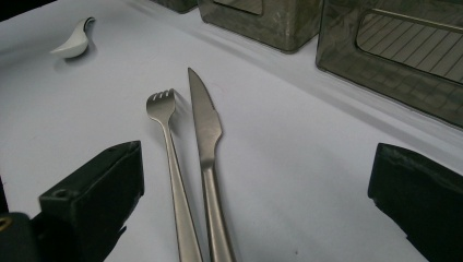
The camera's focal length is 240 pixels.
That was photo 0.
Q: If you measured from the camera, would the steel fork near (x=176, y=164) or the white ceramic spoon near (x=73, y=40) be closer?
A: The steel fork is closer.
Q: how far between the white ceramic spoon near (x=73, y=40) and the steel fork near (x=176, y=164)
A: Straight line: 0.254 m.
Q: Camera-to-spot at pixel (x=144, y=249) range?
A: Its depth is about 0.142 m.
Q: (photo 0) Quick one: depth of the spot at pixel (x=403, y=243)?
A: The spot at pixel (x=403, y=243) sits about 0.123 m away.
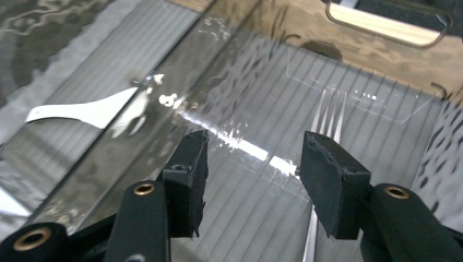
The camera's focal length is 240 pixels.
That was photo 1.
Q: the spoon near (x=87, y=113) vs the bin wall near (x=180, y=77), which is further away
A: It would be the spoon.
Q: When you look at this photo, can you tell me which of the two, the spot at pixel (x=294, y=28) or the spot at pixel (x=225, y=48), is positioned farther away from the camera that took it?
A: The spot at pixel (x=294, y=28) lies farther out.
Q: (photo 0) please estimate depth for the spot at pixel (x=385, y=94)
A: The spot at pixel (x=385, y=94) sits about 0.184 m away.
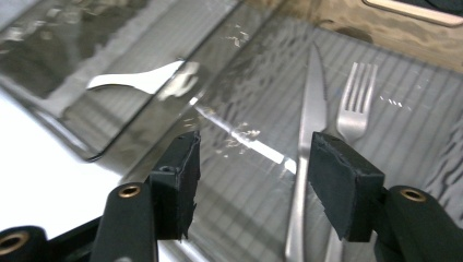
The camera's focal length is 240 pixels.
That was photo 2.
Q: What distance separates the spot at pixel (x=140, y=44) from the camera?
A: 0.287 m or so.
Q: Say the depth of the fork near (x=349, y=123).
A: Its depth is about 0.197 m.
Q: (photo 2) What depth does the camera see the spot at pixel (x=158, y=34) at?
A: Roughly 0.288 m from the viewpoint.
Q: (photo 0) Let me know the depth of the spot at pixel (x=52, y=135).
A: Around 0.220 m.
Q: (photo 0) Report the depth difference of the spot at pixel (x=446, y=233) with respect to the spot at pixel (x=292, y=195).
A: My estimate is -0.087 m.
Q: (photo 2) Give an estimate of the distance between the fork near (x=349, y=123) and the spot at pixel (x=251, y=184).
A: approx 0.097 m
